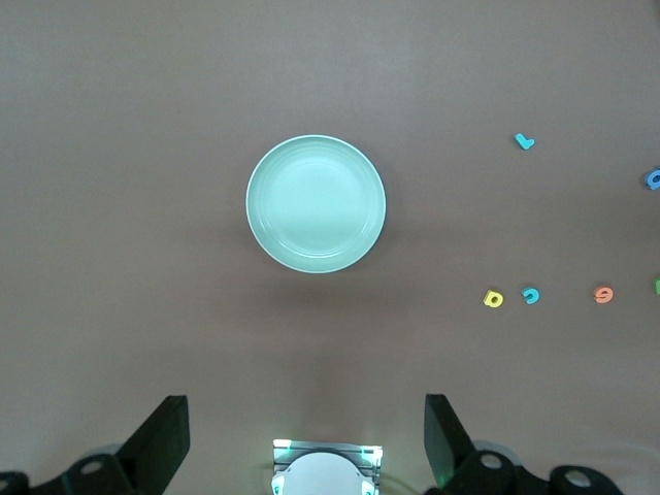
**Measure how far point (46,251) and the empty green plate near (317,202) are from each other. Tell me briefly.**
approx 43.7 cm

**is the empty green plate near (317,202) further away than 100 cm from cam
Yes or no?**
no

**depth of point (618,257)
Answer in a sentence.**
The camera is 59.8 cm from point (618,257).

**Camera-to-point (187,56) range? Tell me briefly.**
Approximately 53.8 cm.

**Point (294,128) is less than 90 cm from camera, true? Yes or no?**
yes

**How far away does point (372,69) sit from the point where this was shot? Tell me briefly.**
Close to 53.6 cm.

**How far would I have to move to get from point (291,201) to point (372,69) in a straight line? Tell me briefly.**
Estimated: 21.3 cm.

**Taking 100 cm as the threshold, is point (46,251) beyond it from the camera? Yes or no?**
no

